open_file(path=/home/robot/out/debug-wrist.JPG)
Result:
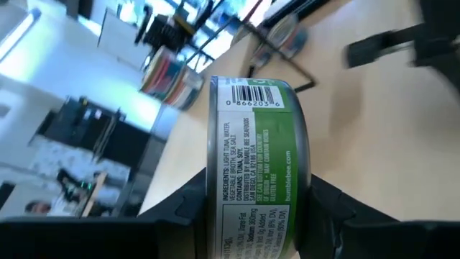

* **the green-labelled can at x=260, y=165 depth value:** 0.08 m.
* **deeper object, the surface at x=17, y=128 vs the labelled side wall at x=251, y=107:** The surface at x=17, y=128.
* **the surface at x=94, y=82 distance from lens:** 3.67 m.
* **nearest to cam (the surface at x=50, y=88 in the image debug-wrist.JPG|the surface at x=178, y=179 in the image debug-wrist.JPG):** The surface at x=178, y=179 in the image debug-wrist.JPG.
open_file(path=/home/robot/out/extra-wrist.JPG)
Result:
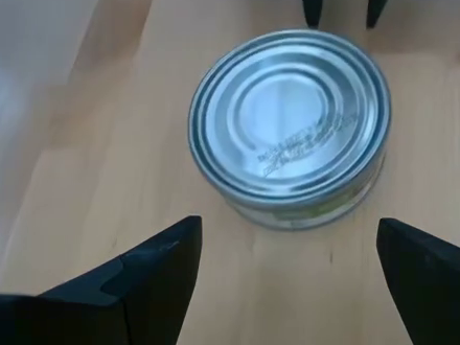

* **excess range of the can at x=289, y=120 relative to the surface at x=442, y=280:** 0.06 m.
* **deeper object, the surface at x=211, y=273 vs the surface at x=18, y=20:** The surface at x=18, y=20.
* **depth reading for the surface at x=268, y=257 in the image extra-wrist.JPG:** 0.15 m.
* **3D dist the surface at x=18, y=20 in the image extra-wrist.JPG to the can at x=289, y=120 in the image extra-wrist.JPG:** 0.26 m.
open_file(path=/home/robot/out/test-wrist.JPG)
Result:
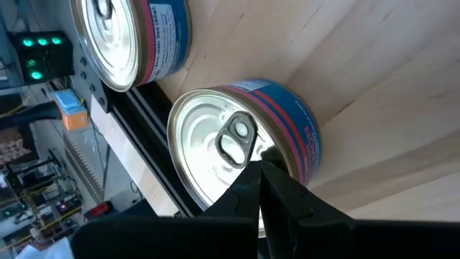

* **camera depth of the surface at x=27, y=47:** 2.99 m.
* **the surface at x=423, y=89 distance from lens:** 0.09 m.
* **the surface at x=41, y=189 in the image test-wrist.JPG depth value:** 3.84 m.
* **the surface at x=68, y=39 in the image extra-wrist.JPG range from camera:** 0.25 m.
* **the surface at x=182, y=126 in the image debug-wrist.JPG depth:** 0.41 m.
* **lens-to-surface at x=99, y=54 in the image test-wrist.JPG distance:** 0.19 m.
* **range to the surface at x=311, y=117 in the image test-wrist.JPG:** 0.12 m.
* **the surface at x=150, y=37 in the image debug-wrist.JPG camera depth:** 2.29 m.
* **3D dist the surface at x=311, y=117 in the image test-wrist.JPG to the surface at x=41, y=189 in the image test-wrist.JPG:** 5.01 m.
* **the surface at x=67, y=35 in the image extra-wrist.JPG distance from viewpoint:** 0.25 m.
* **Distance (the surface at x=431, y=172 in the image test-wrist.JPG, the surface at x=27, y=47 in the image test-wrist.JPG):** 4.13 m.
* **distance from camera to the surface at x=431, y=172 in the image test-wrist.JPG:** 0.10 m.
